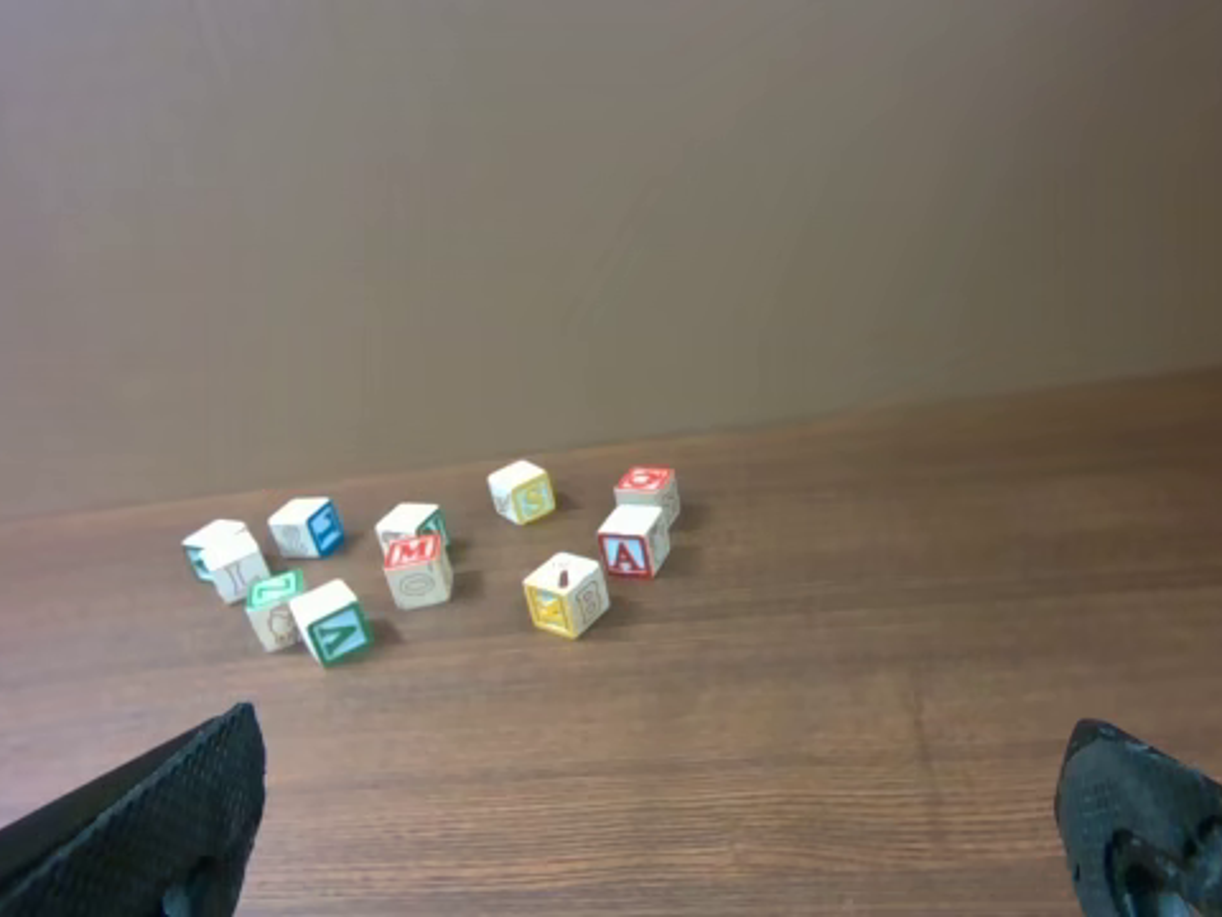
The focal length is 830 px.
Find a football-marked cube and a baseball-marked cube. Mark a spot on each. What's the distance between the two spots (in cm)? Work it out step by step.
Football-marked cube: pixel (563, 589), depth ≈ 41.6 cm
Baseball-marked cube: pixel (304, 523), depth ≈ 53.9 cm
Offset in the image plane ≈ 18.6 cm
Depth offset = 53.9 - 41.6 = 12.3 cm
Distance = √(offset in the image plane² + depth offset²) = √(18.6² + 12.3²) = 22.3 cm
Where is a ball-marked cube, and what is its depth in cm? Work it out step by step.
Position in the image: (418, 559)
Edge pixels: (410, 539), (426, 605)
Span in the image = √((426 - 410)² + (605 - 539)²) = 68 px
Real span ≈ 4.0 cm
Distance = focal length · real span / span in the image = 830 · 4.0 / 68 = 48.8 cm
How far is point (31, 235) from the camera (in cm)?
59.6
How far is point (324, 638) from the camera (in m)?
0.435
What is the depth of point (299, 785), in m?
0.362
